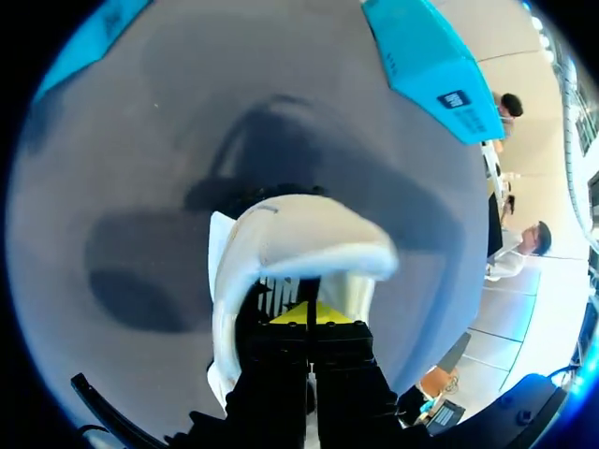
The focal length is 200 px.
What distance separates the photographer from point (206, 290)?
14.0 centimetres

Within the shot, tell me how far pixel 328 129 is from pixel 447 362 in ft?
4.94

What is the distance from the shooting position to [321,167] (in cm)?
18.4

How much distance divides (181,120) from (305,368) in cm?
18.8

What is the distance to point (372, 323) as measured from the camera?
0.23 meters

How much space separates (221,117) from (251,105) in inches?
1.18

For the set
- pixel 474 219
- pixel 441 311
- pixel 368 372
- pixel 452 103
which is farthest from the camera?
pixel 474 219

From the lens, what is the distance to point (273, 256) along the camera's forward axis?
6.1 centimetres

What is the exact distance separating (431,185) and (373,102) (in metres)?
0.17

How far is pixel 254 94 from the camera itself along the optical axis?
14.5 centimetres

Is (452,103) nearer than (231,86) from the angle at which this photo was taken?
No

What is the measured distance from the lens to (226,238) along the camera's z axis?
4.77 inches

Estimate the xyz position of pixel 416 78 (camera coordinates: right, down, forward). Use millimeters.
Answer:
(151, -223, 193)

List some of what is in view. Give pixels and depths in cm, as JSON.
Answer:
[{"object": "shoe", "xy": [282, 248], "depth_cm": 6.1}]

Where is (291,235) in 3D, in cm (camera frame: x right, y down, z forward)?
(-0.7, 0.2, 6.3)

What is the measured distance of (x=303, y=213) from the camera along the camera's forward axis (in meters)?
0.07

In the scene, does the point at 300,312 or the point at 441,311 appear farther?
the point at 441,311

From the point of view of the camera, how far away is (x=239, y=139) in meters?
0.14
